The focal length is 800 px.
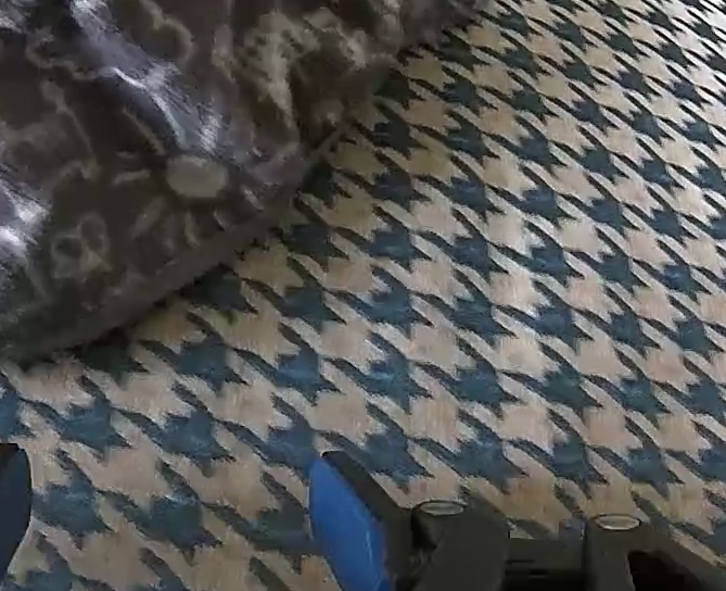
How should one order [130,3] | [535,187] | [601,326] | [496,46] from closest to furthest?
[130,3] → [601,326] → [535,187] → [496,46]

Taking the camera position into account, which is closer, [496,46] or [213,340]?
[213,340]

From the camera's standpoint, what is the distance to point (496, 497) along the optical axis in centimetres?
18.7

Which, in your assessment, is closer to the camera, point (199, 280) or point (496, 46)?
point (199, 280)

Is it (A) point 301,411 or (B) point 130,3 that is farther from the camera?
(A) point 301,411

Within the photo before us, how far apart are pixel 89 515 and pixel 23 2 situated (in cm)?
11.6

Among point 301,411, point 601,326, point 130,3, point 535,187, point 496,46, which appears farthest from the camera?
point 496,46

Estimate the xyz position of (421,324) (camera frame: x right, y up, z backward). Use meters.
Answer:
(0.015, -0.007, -0.211)

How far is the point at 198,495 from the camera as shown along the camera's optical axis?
17.3 centimetres

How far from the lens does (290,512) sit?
175 mm

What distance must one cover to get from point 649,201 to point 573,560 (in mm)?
188

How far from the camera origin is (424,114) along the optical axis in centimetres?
25.9

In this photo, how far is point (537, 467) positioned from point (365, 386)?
0.156 feet

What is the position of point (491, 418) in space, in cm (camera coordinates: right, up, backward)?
(3.2, -3.0, -19.9)

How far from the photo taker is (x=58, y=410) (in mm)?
179

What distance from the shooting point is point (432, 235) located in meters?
0.230

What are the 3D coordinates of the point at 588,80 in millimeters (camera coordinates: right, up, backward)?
(86, 76, -284)

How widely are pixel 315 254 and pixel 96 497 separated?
8.8cm

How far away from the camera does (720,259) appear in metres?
0.247

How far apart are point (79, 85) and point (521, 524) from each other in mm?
146

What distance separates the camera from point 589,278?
23.2 centimetres

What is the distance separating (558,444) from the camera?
198 millimetres

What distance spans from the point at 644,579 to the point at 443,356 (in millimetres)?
123
